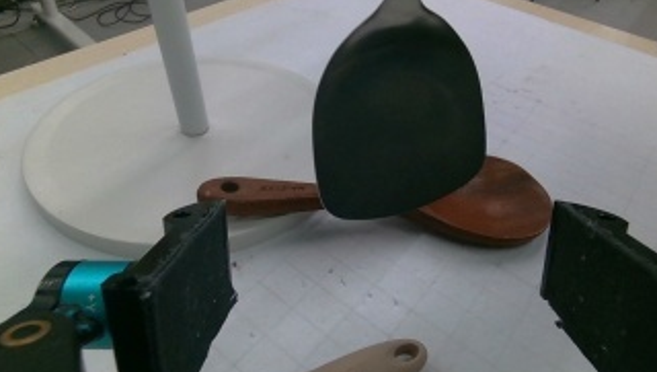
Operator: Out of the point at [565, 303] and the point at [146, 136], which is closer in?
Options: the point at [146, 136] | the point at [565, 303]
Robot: the point at [565, 303]
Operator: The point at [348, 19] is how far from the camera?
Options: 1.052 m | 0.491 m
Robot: 0.491 m
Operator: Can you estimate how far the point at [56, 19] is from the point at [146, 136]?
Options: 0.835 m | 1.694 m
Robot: 1.694 m
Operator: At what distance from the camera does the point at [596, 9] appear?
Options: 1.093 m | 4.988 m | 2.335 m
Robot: 2.335 m
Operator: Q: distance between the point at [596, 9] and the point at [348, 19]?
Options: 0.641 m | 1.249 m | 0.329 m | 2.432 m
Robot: 2.432 m
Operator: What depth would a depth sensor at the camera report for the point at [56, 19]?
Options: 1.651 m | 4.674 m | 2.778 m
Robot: 1.651 m
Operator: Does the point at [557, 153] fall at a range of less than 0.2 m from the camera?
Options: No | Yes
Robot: No
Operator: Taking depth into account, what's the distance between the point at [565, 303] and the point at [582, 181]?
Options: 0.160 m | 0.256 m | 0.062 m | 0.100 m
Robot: 0.256 m
